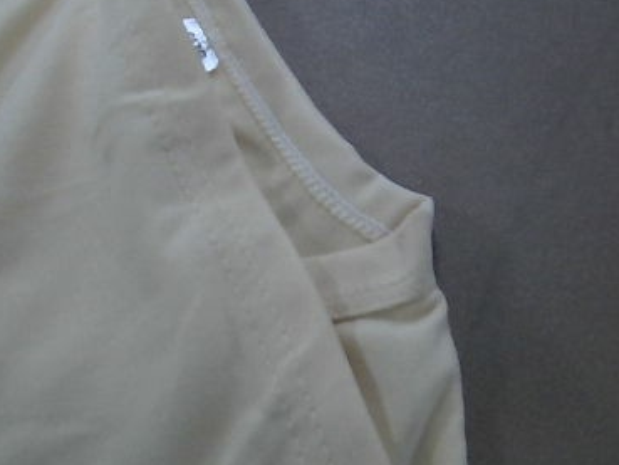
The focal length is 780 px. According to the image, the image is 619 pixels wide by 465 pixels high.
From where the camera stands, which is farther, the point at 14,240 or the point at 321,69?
the point at 321,69

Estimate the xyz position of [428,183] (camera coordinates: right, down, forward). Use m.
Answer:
(0.038, -0.016, 0.250)

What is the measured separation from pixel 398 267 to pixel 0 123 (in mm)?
133

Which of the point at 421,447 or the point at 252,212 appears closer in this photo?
the point at 421,447

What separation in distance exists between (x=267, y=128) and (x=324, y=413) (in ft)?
0.326

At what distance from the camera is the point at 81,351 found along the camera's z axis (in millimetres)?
221

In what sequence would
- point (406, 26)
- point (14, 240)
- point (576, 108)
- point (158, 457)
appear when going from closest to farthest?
point (158, 457)
point (14, 240)
point (576, 108)
point (406, 26)

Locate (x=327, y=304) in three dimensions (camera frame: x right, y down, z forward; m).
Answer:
(0.006, 0.022, 0.232)

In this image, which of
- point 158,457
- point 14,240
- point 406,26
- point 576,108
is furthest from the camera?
point 406,26

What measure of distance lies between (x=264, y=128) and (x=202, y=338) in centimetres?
7.7

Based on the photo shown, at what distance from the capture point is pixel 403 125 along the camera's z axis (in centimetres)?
25.9

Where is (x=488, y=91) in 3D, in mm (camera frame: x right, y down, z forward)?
(60, -47, 260)

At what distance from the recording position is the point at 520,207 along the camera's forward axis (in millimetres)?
244

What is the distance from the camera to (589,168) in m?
0.245

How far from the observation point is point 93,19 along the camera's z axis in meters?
0.269

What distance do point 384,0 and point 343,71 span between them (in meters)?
0.033

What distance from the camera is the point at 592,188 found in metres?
0.242

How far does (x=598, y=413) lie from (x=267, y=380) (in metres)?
0.094

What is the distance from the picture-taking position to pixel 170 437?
21.1 centimetres

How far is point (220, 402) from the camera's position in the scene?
21.4cm

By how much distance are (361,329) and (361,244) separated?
2.9 cm

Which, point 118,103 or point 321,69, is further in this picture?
point 321,69

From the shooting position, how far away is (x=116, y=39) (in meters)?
0.256
